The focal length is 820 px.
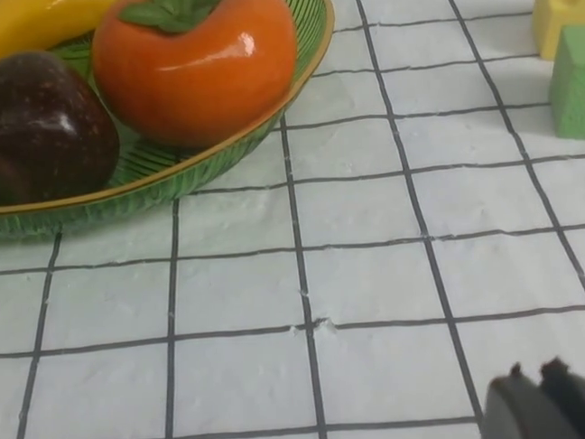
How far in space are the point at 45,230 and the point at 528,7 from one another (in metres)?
0.272

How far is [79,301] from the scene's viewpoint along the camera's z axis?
297 millimetres

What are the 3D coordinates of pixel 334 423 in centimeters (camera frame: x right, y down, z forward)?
(1.3, 6.3, 25.5)

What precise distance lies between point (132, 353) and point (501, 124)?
188 mm

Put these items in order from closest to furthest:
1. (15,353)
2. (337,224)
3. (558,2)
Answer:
(15,353) < (337,224) < (558,2)

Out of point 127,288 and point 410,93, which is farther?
point 410,93

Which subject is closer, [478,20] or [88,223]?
[88,223]

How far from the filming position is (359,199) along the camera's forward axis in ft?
1.086

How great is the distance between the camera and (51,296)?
11.79 inches

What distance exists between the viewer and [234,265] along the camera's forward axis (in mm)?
307

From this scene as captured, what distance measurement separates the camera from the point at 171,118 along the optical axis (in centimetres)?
32.4

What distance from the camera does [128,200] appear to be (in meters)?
0.297

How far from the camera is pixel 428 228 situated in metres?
0.316

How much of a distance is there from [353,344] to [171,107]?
0.118 m

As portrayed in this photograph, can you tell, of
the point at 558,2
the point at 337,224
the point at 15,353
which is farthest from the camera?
the point at 558,2

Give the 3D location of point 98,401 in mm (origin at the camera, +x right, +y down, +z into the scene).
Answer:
(-64, 60, 264)

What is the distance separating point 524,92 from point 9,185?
22.7 cm

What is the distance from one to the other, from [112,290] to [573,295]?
0.162m

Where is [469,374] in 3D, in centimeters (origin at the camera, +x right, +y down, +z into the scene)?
(5.6, 4.9, 26.6)

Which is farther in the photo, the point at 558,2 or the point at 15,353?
the point at 558,2

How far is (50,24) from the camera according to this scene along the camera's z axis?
38.7cm

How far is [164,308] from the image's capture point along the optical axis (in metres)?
0.293

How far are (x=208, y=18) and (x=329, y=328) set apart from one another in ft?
0.424
